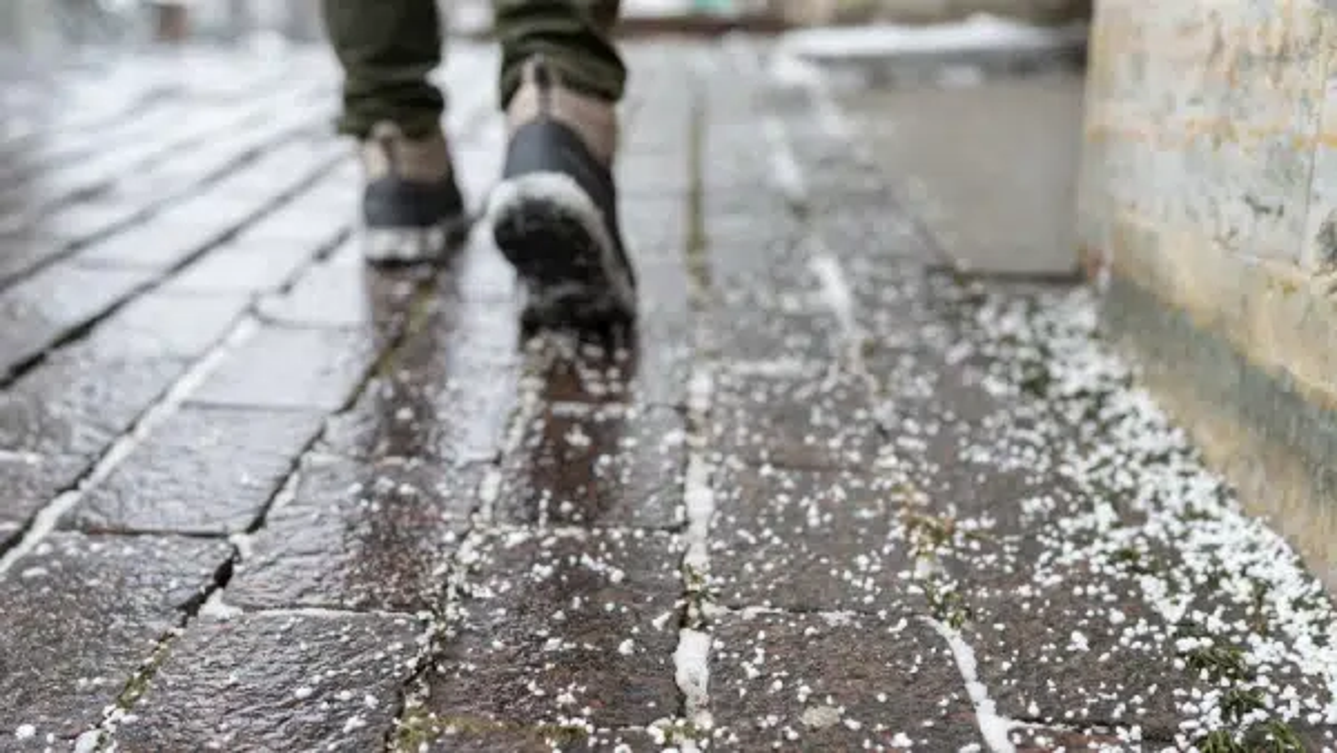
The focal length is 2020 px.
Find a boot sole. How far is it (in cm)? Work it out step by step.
Location: (560, 252)
Edges: (511, 179), (609, 321)
Size in pixels = sqrt((609 - 511)^2 + (321 - 179)^2) = 173 px
True size: about 15.5 cm
Depth = focal length * true size / size in pixels = 2020 * 15.5 / 173 = 181.0 cm
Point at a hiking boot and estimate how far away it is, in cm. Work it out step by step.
Location: (562, 206)
Edges: (542, 61), (580, 324)
Size in pixels = sqrt((580 - 542)^2 + (324 - 61)^2) = 266 px
True size: about 24.0 cm
Depth = focal length * true size / size in pixels = 2020 * 24.0 / 266 = 182.3 cm
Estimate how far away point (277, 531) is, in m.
1.502
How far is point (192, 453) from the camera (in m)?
1.628
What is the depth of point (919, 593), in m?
1.432
